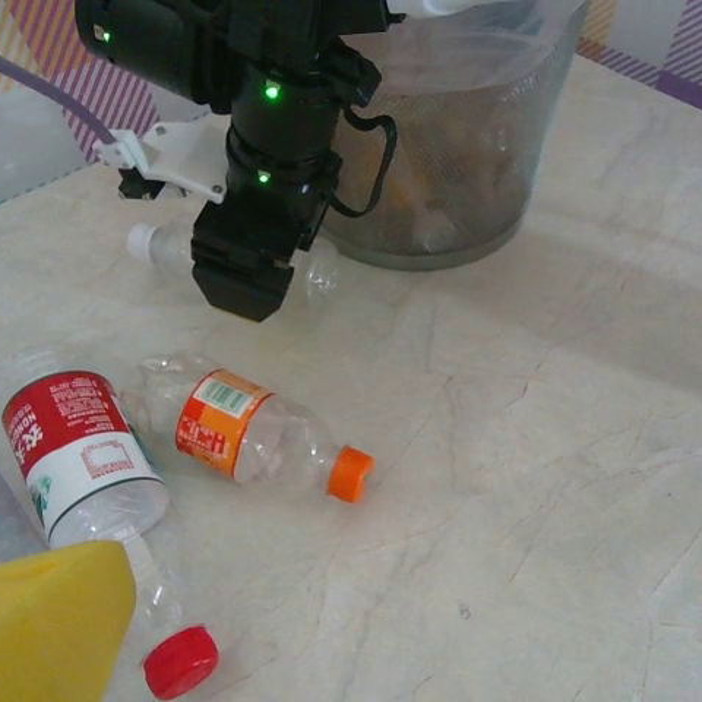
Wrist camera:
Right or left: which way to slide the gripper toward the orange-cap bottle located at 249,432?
left
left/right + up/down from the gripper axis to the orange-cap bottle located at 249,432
left by 0.09 meters; down by 0.11 meters
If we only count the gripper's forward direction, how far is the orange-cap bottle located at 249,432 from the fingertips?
0.21 meters
